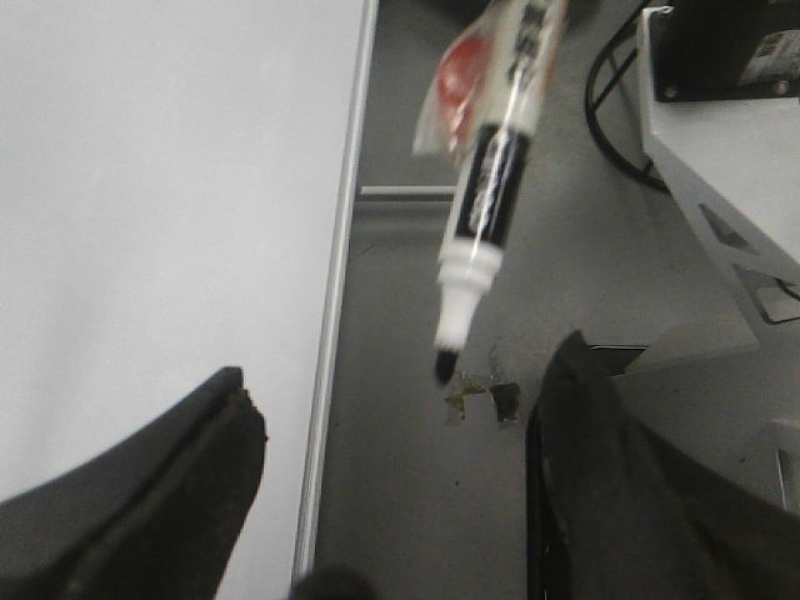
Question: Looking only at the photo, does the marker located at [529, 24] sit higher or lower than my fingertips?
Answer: Higher.

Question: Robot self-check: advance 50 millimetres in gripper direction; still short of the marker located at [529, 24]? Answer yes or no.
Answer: Yes.

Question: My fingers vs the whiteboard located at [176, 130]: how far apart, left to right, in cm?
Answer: 14.2 centimetres to the left.

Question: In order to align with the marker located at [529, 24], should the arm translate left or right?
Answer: Right.

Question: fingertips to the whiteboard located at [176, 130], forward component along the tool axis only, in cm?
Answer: Approximately 31.8 centimetres.

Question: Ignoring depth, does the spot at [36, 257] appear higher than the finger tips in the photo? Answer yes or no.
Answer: Yes.

